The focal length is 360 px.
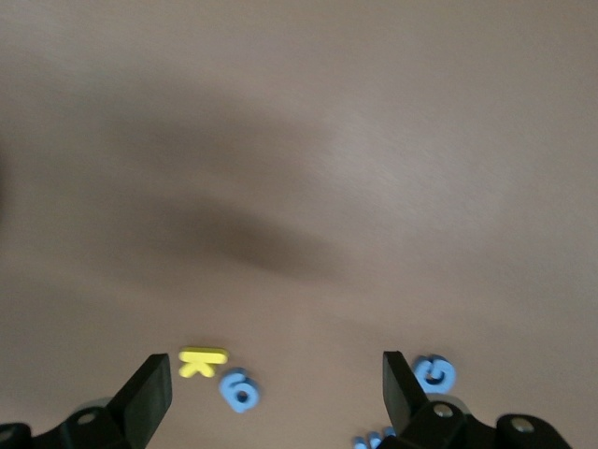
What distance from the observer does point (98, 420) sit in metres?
0.10

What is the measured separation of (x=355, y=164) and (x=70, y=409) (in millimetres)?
295

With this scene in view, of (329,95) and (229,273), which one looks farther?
(229,273)

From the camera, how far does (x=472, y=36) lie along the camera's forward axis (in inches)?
9.25

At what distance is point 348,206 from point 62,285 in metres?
0.22

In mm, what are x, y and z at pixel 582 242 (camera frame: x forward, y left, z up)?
(266, -210, -12)

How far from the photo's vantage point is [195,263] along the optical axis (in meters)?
0.26

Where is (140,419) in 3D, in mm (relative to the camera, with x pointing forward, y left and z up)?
(120, 54, -65)

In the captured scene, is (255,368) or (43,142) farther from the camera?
(255,368)

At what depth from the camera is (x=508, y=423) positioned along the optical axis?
0.10 m

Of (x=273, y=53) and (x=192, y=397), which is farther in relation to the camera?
(x=192, y=397)

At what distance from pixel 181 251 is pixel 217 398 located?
4.91 inches

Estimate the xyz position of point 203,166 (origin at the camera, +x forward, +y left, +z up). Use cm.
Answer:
(24.9, 6.7, 4.1)

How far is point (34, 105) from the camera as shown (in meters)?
0.24

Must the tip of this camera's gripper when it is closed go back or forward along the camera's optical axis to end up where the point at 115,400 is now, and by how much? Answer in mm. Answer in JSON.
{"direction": "back", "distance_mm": 49}

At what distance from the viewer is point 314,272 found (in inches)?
10.52

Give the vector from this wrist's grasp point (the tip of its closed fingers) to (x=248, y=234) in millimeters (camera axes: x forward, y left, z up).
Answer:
(96, 27, 54)

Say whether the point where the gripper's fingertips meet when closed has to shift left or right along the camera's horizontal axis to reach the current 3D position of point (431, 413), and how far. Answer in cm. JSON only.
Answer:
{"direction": "right", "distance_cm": 4.8}

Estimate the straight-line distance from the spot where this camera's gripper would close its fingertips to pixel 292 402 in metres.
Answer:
0.15

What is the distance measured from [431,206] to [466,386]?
15.3 centimetres

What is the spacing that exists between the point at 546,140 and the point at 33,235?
370 mm

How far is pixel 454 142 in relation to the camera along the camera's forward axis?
249 millimetres

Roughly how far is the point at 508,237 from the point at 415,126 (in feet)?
0.35

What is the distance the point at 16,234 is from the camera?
257 millimetres

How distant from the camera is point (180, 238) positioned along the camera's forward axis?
260 millimetres
